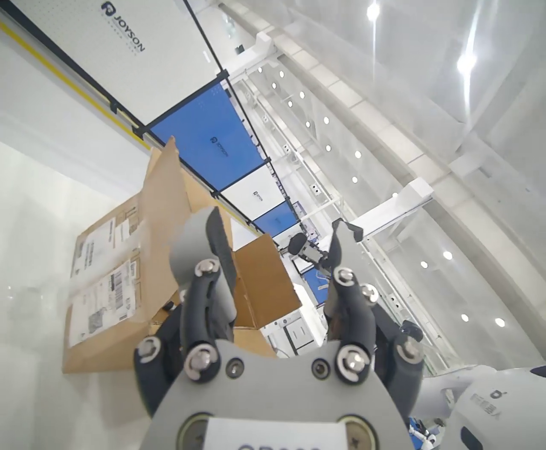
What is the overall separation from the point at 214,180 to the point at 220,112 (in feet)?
3.819

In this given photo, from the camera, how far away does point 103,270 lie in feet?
0.951

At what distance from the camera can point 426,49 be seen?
3353 millimetres

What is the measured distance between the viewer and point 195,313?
0.234 feet

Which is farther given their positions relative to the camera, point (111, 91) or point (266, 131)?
point (266, 131)

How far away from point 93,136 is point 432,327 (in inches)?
319.12

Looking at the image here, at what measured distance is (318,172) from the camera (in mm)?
7309

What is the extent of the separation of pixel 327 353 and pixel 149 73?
8.479 ft

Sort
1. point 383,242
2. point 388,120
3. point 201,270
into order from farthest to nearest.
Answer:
point 383,242 → point 388,120 → point 201,270

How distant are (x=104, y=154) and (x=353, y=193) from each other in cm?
655.2

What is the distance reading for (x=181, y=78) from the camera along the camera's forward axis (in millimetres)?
1960

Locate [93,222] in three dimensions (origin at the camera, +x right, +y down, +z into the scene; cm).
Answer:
(-38.9, -0.6, 40.9)

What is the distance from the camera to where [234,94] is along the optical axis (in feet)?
7.704

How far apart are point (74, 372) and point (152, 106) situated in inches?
99.48

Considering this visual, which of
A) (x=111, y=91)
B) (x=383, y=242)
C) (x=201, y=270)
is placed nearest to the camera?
(x=201, y=270)

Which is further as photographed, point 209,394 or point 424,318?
point 424,318

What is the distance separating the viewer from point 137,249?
0.930 ft

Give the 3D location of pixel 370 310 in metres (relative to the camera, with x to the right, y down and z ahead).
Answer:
(0.035, 0.032, 0.075)

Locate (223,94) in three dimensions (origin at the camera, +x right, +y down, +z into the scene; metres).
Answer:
(-0.621, -1.494, 2.279)

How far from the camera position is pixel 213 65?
78.79 inches

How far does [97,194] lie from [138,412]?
1.468 feet

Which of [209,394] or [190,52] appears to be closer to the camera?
[209,394]

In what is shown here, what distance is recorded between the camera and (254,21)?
21.160 ft
